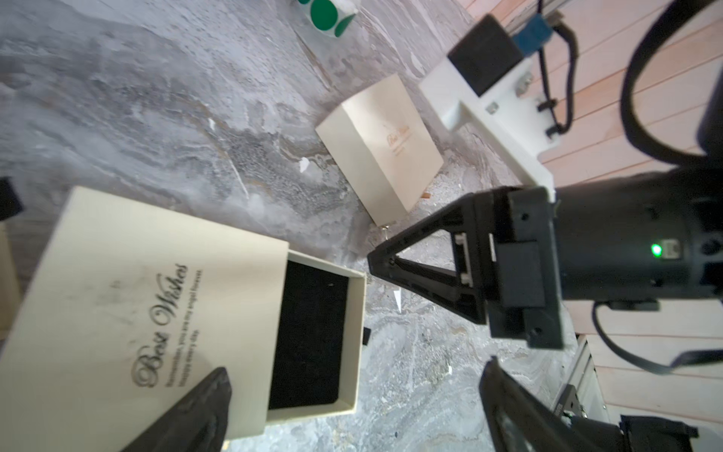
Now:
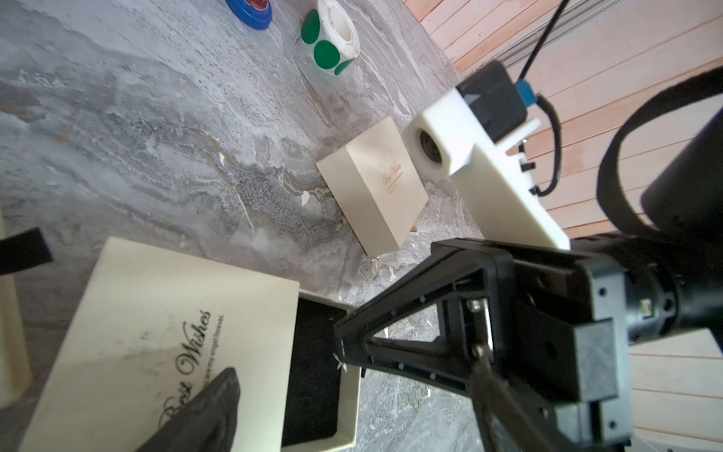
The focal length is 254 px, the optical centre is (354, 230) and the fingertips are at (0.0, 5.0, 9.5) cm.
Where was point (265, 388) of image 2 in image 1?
[250, 344]
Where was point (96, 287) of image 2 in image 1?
[63, 234]
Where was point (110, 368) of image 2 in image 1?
[79, 313]
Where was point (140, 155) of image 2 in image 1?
[126, 120]
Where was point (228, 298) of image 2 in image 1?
[207, 253]
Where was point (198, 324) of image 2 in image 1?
[174, 276]
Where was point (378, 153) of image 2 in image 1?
[381, 113]
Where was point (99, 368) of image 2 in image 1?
[69, 312]
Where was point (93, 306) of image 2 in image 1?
[60, 252]
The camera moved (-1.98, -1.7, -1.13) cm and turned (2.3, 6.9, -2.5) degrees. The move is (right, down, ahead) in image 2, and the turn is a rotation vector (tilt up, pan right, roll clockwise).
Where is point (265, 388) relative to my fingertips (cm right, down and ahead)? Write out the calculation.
Match in image 1: (250, 344)
Lens distortion: small
With the camera's turn undone = (250, 344) rotated by (-2.3, -6.9, 2.5) degrees = (204, 358)
Shift in x = 204 - 265 = -61 px
Pixels from centre = 204 - 354 = -150 px
Depth = (focal length · move right - pixels from centre · move ahead) / shift = (254 · (-1.98) - (-150) · (-1.13)) / (-61) = (-502.92 - 169.5) / (-61) = -672.42 / (-61) = 11.0 cm
Right of the camera ≈ -3.9 cm
Down from the camera ≈ 6.4 cm
From the fingertips = (right, down, depth) - fingertips = (-3.9, 6.4, 11.0) - (0.0, 5.0, 9.5) = (-3.9, 1.4, 1.5) cm
Between the fingers? no
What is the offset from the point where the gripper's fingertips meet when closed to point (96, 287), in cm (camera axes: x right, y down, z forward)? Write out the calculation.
Match in image 1: (63, 234)
Lens distortion: small
With the camera's turn undone = (63, 234) rotated by (-2.3, -6.9, 2.5) degrees = (-20, 230)
Shift in x = -20 - 96 = -116 px
Pixels from centre = -20 - 354 = -374 px
Depth = (focal length · move right - pixels from centre · move ahead) / shift = (254 · (-1.98) - (-374) · (-1.13)) / (-116) = (-502.92 - 422.62) / (-116) = -925.54 / (-116) = 8.0 cm
Right of the camera ≈ -8.1 cm
Down from the camera ≈ 1.6 cm
From the fingertips = (right, down, depth) - fingertips = (-8.1, 1.6, 8.0) - (0.0, 5.0, 9.5) = (-8.1, -3.4, -1.5) cm
Between the fingers? no
